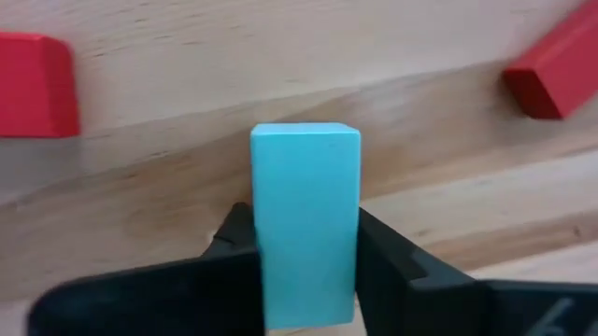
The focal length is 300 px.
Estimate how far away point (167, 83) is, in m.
0.095
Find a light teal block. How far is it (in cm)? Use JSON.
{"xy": [306, 154], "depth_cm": 7.9}
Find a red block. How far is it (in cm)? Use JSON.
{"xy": [38, 97], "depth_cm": 8.3}
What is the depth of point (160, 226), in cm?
10.4
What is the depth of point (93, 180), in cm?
9.8
